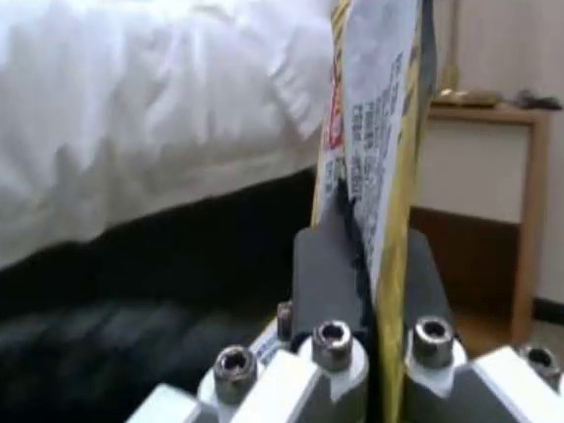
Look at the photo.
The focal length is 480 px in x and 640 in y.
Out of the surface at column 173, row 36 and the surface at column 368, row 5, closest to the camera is the surface at column 368, row 5.
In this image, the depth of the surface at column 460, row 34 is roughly 132 centimetres.
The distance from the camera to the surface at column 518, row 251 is 94 centimetres.
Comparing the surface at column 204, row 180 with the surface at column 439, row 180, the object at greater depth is the surface at column 439, row 180.
